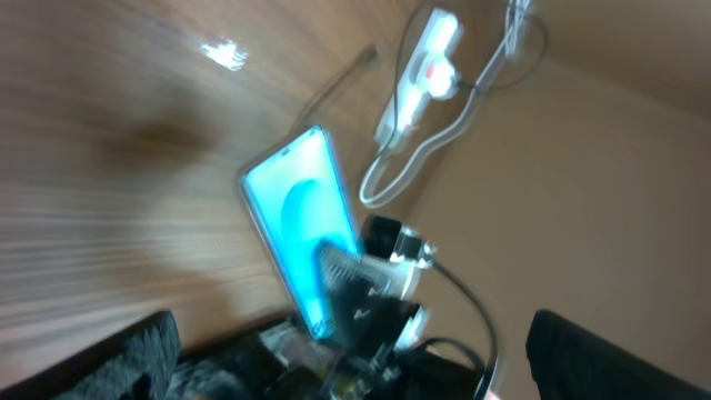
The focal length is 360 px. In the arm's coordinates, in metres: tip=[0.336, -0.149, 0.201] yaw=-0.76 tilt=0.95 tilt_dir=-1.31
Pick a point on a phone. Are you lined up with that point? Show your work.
Phone: pixel (292, 183)
Spot straight below the gripper: (31, 49)
Gap right in the image ≈ 0.070 m
Gap up in the image ≈ -0.087 m
Image right, in the arm's axes = (cos(yaw), sin(yaw)) = (cos(-0.76), sin(-0.76)) = (0.725, -0.689)
Image up, in the arm's axes = (-sin(yaw), cos(yaw)) = (0.689, 0.725)
Move = gap right × image right + gap up × image up = 0.070 × (0.725, -0.689) + (-0.087) × (0.689, 0.725) = (-0.009, -0.111) m
New position = tip + move = (0.336, -0.149) + (-0.009, -0.111) = (0.327, -0.260) m
Distance to move = √((-0.009)² + (-0.111)²) = 0.111 m
Lined up (within 0.02 m)? 0.111 ≥ 0.02, so no
